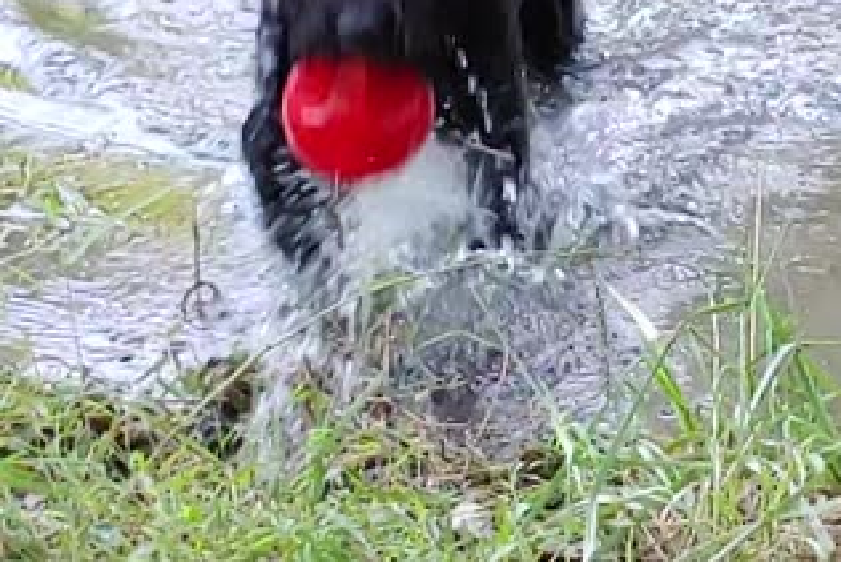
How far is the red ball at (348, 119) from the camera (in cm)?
370.7
